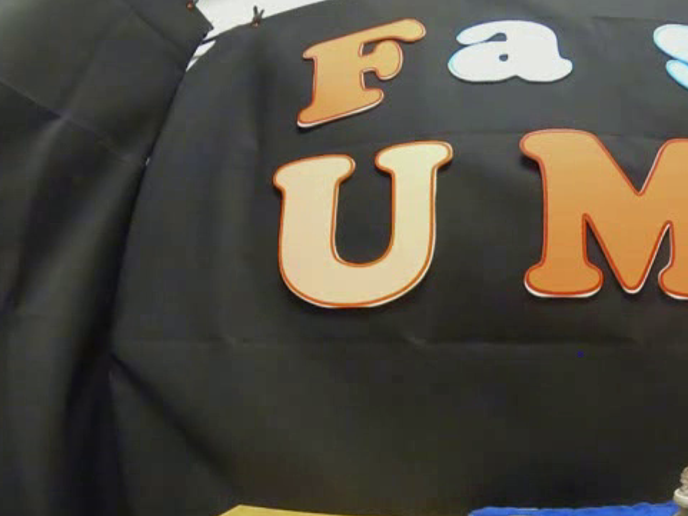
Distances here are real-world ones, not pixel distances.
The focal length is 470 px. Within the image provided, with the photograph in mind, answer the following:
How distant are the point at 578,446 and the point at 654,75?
2.435 ft

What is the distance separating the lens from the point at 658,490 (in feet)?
1.531

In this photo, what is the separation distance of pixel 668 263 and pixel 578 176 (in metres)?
0.200

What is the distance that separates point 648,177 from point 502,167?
22.9 cm

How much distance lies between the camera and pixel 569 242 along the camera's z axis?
0.602 m

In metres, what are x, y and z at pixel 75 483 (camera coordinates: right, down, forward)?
(-0.485, 0.380, 0.591)

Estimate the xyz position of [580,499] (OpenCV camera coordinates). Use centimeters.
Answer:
(34.0, 39.5, 51.6)

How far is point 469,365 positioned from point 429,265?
0.571ft

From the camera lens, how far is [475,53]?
0.726 m

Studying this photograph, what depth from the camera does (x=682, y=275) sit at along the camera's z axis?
0.525 metres

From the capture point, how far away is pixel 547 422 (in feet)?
1.843

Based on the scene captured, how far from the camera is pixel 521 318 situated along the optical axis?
0.603m

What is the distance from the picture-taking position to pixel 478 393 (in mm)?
598

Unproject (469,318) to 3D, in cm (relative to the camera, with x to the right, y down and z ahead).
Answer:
(17.7, 9.4, 62.3)

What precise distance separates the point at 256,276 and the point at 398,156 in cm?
30.5

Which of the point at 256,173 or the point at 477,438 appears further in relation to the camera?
the point at 256,173

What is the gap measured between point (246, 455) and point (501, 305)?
47.9cm

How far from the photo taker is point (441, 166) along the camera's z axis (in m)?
0.686

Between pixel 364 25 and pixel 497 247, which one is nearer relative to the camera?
pixel 497 247

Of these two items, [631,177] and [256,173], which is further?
[256,173]

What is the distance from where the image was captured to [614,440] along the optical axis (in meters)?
0.518
